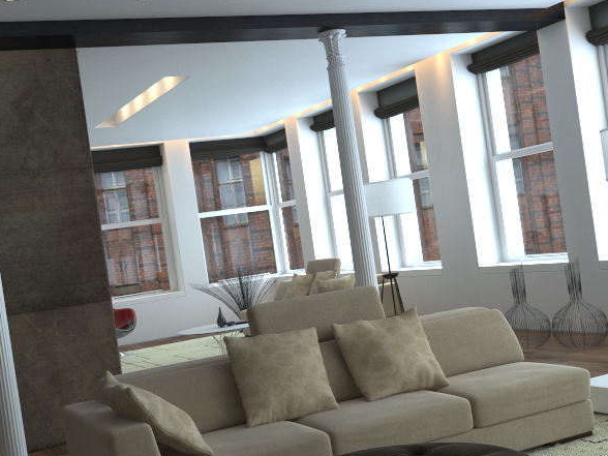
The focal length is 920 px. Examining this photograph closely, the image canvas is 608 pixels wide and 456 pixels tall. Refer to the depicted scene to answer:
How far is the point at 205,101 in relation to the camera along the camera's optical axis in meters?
10.8

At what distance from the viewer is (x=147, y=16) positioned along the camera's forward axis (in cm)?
661

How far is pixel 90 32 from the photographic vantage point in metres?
6.48

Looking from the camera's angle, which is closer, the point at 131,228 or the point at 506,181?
the point at 506,181

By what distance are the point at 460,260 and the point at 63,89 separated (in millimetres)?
5157

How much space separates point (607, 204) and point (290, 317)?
15.2 feet

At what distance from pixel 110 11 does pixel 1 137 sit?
1.21m

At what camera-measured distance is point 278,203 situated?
15.3 meters

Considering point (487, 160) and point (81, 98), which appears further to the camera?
point (487, 160)

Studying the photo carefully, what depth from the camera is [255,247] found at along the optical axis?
15.1 meters

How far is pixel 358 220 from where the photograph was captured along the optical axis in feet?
24.5

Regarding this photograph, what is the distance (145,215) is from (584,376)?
1037 cm

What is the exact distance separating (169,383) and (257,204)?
35.4ft

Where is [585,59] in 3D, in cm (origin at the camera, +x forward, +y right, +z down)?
(848, 258, -154)

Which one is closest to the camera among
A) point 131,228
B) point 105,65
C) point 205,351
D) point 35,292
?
point 35,292

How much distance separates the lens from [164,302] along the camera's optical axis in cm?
1403

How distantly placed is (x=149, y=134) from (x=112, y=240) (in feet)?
6.49

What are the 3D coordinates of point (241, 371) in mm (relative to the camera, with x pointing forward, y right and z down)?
(4546, -312, 716)

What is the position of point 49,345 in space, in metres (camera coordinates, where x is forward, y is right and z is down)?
(6.62, -1.86, 0.86)

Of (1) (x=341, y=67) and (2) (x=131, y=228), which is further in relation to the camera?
(2) (x=131, y=228)

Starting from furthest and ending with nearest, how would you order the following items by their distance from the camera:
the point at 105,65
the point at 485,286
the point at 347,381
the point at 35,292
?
1. the point at 485,286
2. the point at 105,65
3. the point at 35,292
4. the point at 347,381

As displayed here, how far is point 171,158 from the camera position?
560 inches

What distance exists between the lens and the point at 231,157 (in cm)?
1506
